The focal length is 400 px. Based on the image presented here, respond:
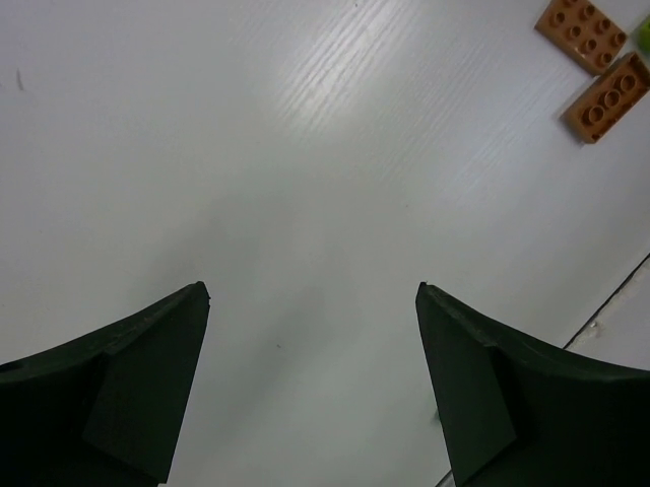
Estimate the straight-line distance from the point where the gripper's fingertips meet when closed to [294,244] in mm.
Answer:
161

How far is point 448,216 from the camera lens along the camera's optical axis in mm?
315

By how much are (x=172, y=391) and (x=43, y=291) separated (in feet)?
0.808

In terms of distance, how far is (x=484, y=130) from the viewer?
30.3cm

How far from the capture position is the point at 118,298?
11.91 inches

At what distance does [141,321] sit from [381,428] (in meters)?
0.302

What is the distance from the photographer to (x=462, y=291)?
33.1 cm

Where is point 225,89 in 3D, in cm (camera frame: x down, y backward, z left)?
(-10.8, -27.8, 7.2)

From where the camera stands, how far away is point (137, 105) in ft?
0.899

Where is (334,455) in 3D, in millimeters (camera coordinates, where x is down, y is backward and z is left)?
(189, -354, -5)

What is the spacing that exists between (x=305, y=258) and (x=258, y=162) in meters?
0.080

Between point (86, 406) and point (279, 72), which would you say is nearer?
point (86, 406)

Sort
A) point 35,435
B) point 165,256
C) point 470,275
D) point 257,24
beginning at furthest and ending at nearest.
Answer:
point 470,275 → point 165,256 → point 257,24 → point 35,435

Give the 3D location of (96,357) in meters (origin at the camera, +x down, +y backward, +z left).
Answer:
(0.023, -0.081, 0.048)

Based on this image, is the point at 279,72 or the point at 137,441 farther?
the point at 279,72

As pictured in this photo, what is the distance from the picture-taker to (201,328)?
14.3cm

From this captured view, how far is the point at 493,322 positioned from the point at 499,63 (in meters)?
0.261

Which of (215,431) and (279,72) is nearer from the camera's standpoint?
(279,72)

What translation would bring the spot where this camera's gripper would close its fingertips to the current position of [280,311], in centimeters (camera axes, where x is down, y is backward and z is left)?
(3.6, -16.9, 3.2)

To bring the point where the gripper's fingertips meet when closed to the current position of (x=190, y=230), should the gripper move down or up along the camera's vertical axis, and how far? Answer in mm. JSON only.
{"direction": "up", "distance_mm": 28}

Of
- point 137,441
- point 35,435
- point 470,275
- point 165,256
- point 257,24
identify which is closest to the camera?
point 35,435

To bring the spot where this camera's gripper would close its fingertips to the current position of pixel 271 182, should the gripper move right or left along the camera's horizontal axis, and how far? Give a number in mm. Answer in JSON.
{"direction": "left", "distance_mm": 36}

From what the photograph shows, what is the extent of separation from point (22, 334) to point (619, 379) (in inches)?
14.69

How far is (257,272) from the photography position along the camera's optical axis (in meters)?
0.309

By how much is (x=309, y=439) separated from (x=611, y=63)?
391mm

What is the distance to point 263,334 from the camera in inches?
12.64

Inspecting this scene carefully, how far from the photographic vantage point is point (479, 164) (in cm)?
30.9
